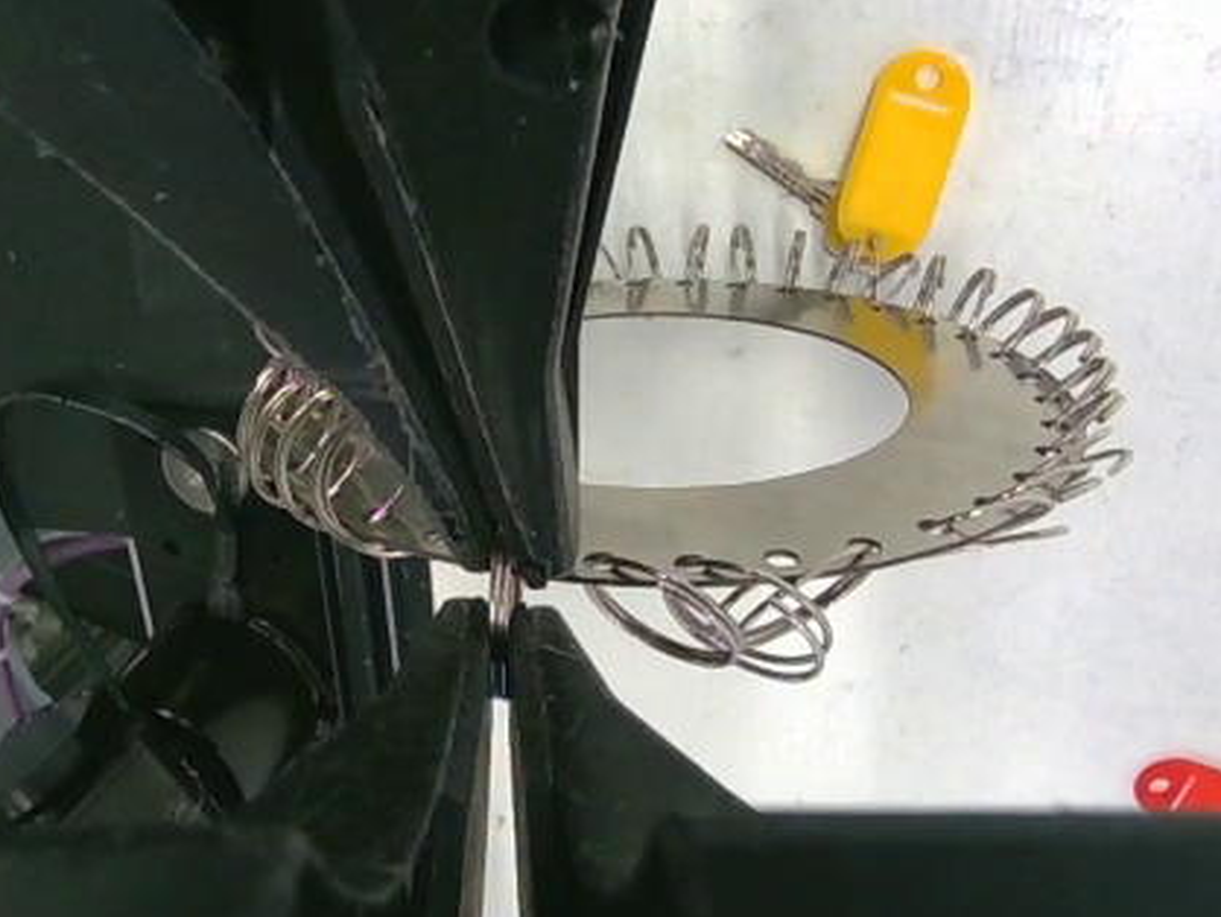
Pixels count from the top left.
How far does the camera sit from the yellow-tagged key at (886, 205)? 10.8 inches.
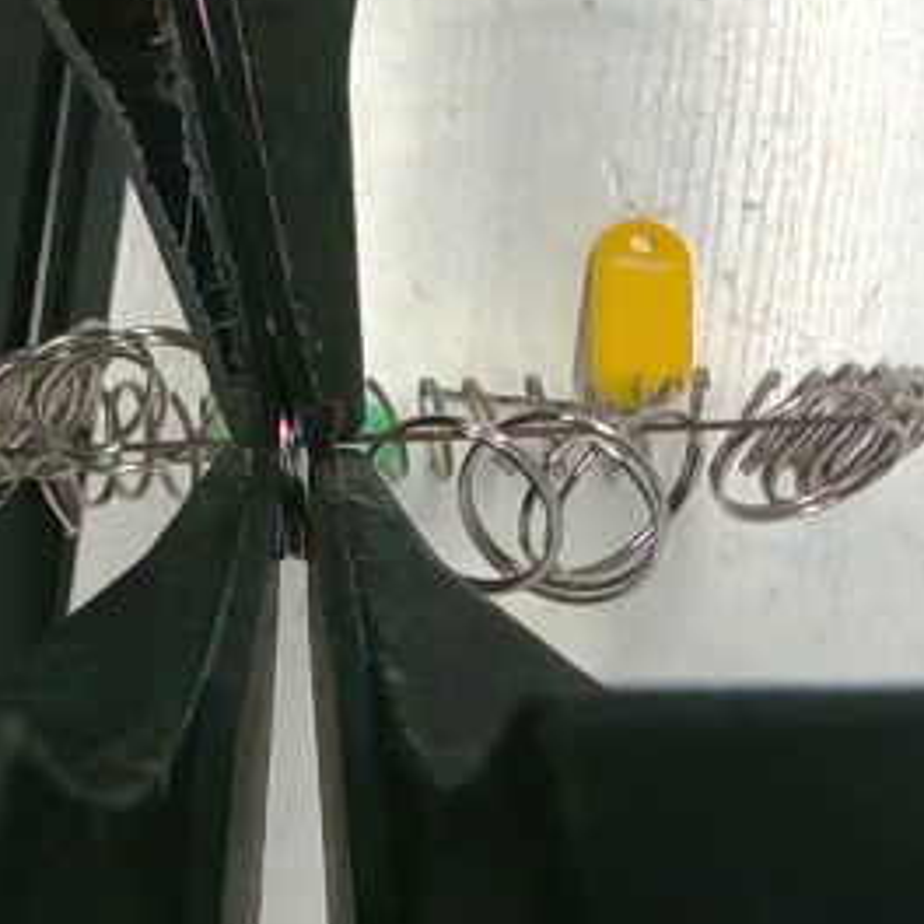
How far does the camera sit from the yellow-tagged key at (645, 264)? 12.4 inches.
